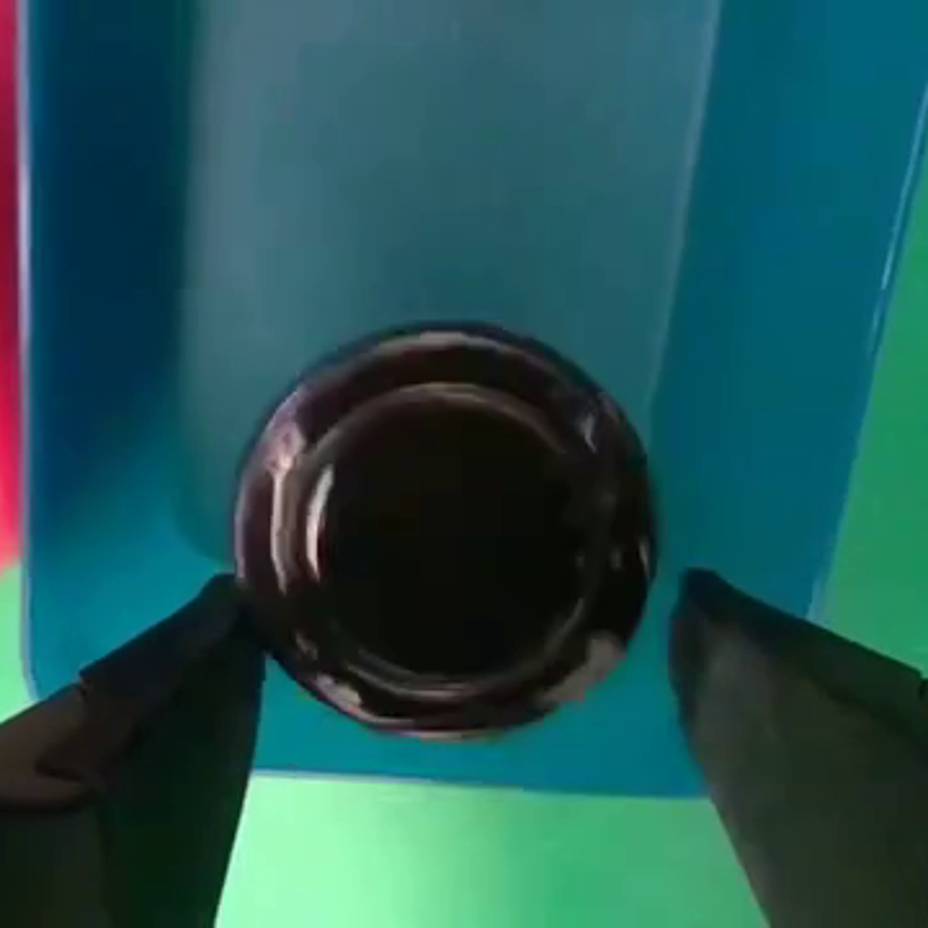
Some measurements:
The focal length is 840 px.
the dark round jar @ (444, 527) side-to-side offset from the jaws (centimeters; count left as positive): +0.4
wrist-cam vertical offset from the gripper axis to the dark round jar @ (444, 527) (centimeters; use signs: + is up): +2.0
